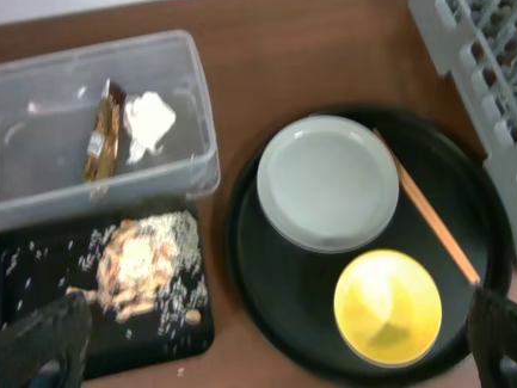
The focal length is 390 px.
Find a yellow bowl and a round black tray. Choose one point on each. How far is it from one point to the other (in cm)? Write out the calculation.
Yellow bowl: pixel (386, 291), depth ≈ 46.9 cm
Round black tray: pixel (283, 275), depth ≈ 49.2 cm
Difference across the image ≈ 12.5 cm
Depth difference = 49.2 − 46.9 = 2.3 cm
Straight-line distance = √(difference across the image² + depth difference²) = √(12.5² + 2.3²) = 12.7 cm
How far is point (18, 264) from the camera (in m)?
0.487
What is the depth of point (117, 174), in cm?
52.7
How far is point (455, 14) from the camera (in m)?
0.566
